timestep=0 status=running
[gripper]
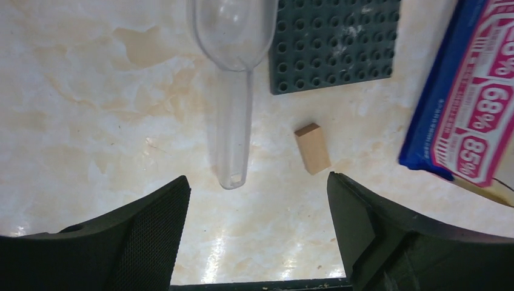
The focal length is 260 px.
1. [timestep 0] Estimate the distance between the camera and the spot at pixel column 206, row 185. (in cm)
~25.6 cm.
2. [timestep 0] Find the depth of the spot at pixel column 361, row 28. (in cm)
~23.4 cm.
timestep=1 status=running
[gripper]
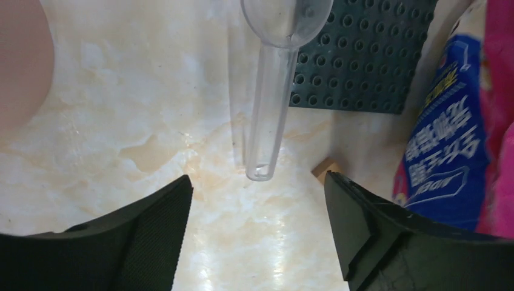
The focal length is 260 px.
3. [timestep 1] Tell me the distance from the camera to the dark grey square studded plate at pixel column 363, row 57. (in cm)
~22.5 cm.
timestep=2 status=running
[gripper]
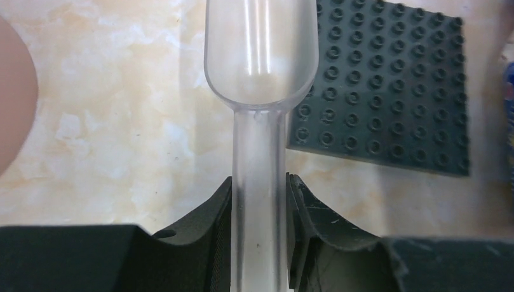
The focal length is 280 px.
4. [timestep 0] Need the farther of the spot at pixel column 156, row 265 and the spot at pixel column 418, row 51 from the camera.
The spot at pixel column 418, row 51.
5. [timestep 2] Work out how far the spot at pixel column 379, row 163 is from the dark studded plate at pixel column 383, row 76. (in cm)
~6.3 cm.
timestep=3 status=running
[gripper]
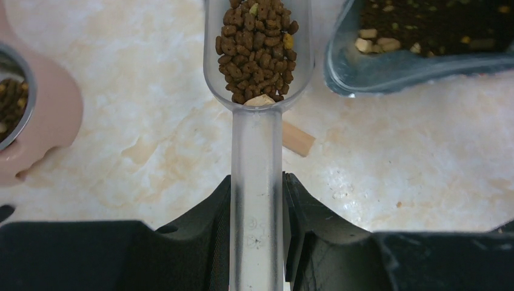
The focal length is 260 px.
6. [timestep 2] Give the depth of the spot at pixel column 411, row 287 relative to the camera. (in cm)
~3.0 cm.
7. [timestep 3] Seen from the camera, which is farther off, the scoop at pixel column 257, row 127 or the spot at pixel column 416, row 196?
The spot at pixel column 416, row 196.
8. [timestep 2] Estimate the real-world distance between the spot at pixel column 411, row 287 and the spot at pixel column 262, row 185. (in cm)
~9.4 cm.
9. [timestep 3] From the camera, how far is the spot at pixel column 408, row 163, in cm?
~32.1 cm.
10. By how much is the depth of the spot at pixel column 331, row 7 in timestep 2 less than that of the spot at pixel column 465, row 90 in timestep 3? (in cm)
14.2 cm.
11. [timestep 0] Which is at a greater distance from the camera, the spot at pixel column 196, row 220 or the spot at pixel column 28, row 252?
The spot at pixel column 196, row 220.
